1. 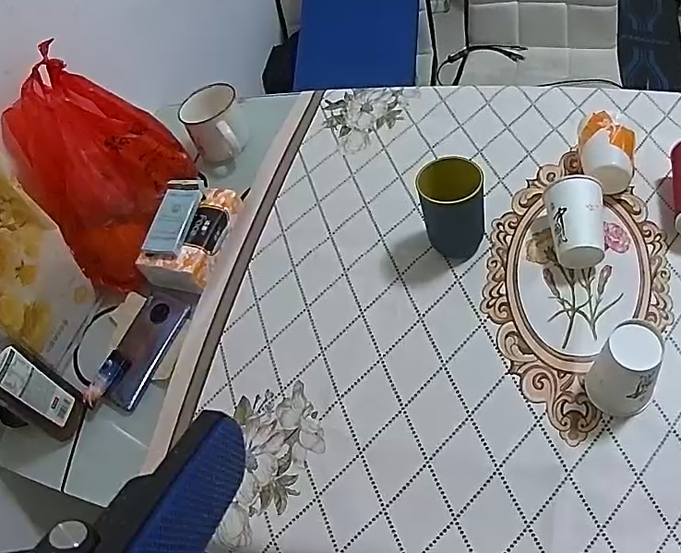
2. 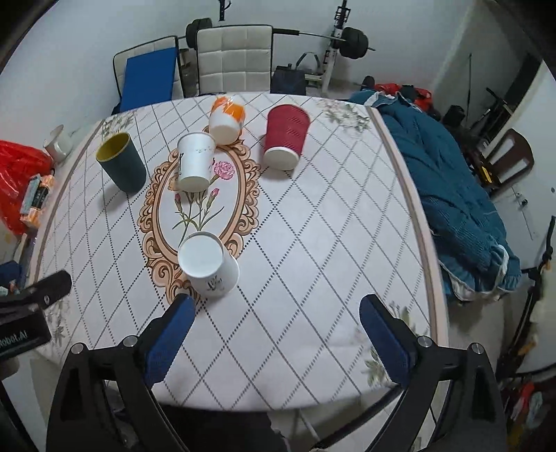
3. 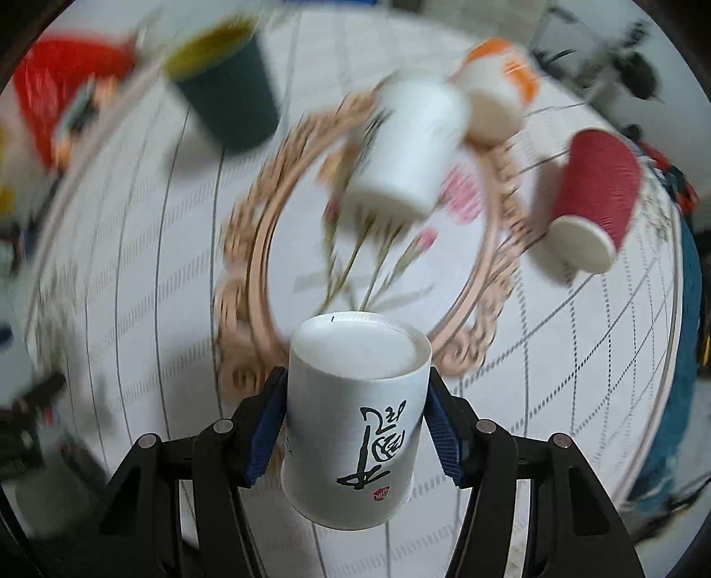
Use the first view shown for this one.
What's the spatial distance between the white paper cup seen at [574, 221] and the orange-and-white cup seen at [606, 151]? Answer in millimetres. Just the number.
116

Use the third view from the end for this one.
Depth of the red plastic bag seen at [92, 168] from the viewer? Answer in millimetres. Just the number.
695

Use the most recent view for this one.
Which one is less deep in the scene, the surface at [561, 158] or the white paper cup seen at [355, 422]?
white paper cup seen at [355, 422]

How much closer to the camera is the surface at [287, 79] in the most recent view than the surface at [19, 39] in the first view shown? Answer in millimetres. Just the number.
418

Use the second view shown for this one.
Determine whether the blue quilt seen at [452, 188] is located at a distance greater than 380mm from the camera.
yes

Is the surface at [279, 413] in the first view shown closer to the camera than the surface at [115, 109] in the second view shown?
yes

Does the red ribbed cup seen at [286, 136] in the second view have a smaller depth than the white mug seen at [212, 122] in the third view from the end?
yes

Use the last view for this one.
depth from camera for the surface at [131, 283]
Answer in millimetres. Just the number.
224

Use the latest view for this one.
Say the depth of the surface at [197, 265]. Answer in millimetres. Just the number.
226

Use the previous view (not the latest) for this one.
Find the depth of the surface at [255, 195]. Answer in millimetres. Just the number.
380

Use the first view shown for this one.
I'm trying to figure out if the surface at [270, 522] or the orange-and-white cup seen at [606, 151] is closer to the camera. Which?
surface at [270, 522]

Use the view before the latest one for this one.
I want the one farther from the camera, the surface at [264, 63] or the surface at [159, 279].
surface at [264, 63]

